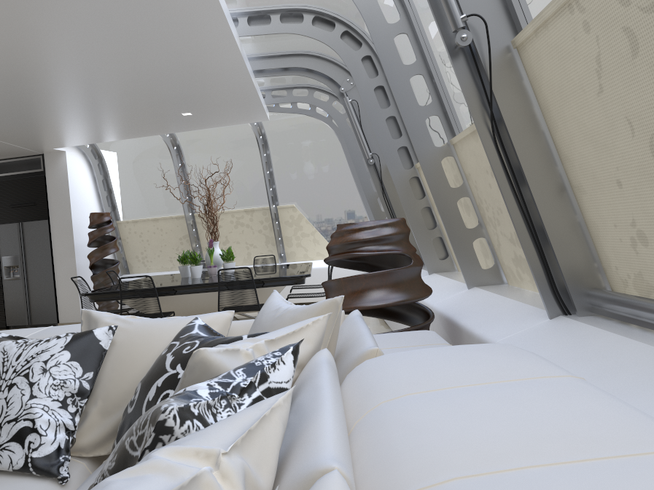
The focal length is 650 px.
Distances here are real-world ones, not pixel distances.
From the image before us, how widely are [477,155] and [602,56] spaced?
69.9 inches

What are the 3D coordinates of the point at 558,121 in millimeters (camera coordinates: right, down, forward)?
(926, -495, 2588)

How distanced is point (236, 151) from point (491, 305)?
800 cm

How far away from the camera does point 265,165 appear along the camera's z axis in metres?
10.8

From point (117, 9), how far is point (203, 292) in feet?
10.6

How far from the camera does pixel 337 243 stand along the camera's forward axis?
359cm

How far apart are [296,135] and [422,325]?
755 cm

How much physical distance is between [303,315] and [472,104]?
4.31ft

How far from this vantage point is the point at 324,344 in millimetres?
2067

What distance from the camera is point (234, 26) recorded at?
553cm

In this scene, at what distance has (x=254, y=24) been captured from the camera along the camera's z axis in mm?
5943

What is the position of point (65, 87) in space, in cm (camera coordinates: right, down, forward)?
(-268, -162, 660)

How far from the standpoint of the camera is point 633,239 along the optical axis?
237 centimetres

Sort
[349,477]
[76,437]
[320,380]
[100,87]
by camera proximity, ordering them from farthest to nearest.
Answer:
1. [100,87]
2. [76,437]
3. [320,380]
4. [349,477]

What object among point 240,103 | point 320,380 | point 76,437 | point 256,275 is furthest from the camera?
point 240,103

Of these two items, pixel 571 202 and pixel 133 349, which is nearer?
pixel 133 349

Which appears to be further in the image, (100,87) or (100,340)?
(100,87)

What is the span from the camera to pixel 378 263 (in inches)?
158

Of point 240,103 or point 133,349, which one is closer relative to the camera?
point 133,349

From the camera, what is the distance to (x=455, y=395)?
1245mm

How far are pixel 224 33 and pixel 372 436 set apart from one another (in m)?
4.77

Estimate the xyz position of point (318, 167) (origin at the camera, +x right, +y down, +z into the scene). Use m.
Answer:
(-0.13, -1.30, 10.80)

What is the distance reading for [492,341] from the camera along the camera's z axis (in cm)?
292
